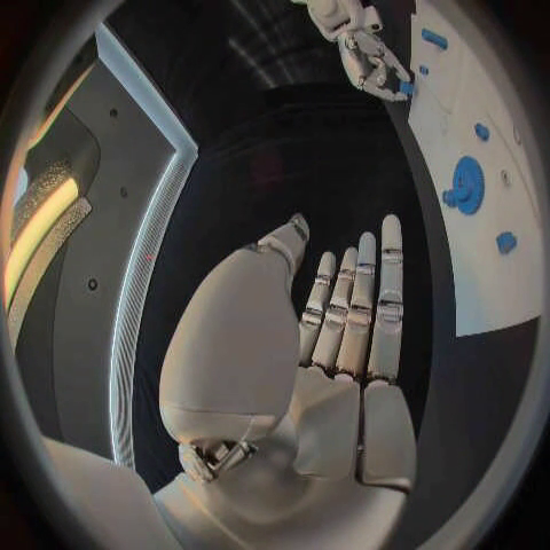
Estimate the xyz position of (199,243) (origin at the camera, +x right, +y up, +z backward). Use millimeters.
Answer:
(-506, 166, -925)

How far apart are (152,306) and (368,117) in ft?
6.232

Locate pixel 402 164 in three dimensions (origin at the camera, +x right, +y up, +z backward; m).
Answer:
(0.650, 0.463, -0.571)

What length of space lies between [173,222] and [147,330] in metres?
0.754

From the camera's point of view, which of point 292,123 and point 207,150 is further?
point 207,150

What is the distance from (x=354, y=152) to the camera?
69.2 centimetres

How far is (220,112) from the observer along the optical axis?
1089mm

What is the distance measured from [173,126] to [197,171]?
596 mm

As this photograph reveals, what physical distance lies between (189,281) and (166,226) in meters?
0.673

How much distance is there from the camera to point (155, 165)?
1.052 meters

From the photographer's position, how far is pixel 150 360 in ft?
2.786

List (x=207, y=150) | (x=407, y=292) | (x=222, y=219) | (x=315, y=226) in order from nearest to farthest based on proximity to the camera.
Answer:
(x=407, y=292)
(x=315, y=226)
(x=222, y=219)
(x=207, y=150)

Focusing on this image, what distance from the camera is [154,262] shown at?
1093 millimetres

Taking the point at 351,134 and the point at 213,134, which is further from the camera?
the point at 213,134

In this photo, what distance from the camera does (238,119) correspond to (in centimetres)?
113.4

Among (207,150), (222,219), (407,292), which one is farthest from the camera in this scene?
(207,150)

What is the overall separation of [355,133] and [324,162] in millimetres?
286

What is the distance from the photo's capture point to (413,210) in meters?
0.499

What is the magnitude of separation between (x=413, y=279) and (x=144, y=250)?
68.58 inches

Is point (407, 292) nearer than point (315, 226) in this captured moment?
Yes

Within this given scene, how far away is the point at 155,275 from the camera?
1058 millimetres

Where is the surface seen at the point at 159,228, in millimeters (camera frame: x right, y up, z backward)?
(-1055, 335, -1125)

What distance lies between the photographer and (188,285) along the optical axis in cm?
86.9
